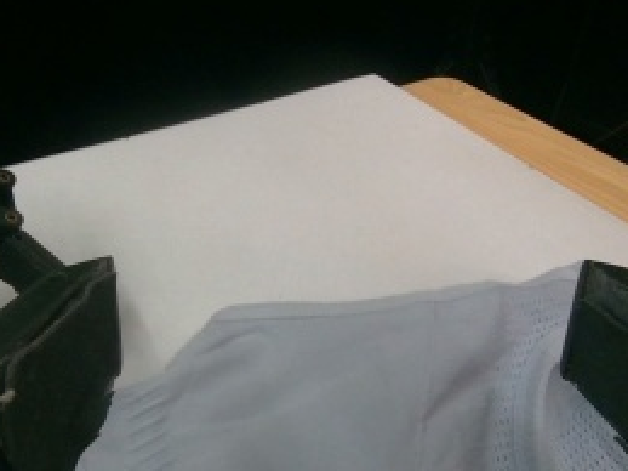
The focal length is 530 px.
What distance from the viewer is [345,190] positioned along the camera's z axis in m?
0.378

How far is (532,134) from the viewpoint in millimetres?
483

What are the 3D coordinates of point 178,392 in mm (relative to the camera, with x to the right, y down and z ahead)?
(-54, 62, 205)

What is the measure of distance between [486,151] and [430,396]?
0.273 m

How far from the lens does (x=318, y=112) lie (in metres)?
0.471

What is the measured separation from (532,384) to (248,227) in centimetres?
19.7

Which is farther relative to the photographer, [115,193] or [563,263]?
[115,193]

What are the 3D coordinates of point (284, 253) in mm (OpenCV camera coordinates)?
(-18, 11, 324)

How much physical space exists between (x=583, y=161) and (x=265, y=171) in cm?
26.2

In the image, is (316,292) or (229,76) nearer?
(316,292)

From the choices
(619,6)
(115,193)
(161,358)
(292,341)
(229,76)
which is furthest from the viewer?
(619,6)

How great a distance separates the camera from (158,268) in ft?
1.020

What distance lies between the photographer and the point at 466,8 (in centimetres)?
133.4

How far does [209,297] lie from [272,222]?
7.6 cm

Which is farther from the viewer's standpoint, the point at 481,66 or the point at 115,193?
the point at 481,66

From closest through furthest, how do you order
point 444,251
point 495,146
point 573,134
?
1. point 444,251
2. point 495,146
3. point 573,134

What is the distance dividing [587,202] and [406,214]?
12.6cm

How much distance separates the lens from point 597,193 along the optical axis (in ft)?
1.345

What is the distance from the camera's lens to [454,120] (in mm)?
503

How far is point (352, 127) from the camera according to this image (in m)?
0.450

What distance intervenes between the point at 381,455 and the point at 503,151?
30.7 cm

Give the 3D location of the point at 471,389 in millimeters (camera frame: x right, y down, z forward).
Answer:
(60, 59, 203)

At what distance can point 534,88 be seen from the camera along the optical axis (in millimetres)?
1422
